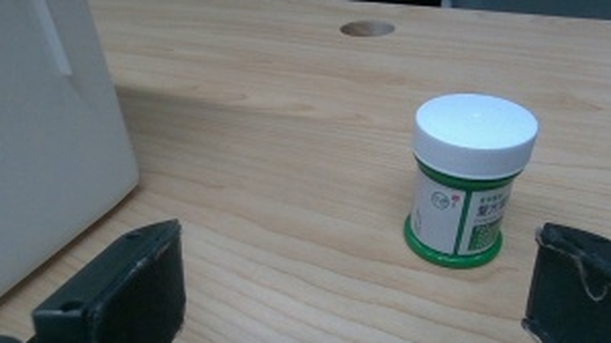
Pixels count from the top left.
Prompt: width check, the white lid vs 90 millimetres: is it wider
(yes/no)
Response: No.

